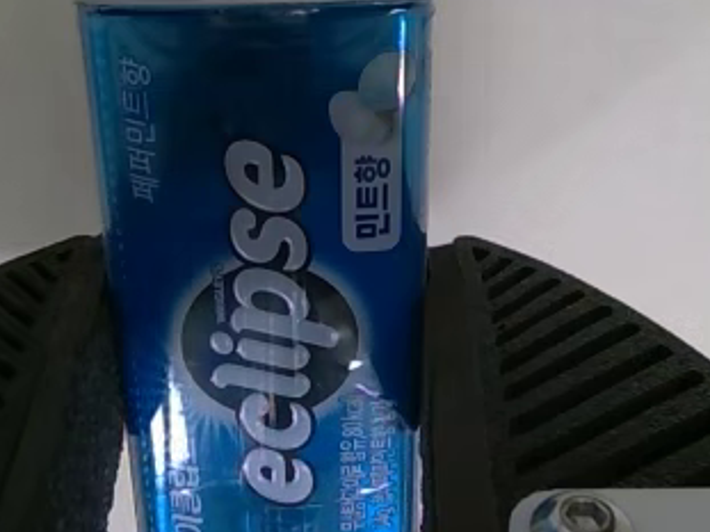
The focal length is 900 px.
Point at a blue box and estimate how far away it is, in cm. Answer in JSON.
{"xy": [259, 101], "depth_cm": 9.5}
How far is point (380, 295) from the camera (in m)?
0.104
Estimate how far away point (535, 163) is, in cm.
15.3
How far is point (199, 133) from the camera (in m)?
0.096
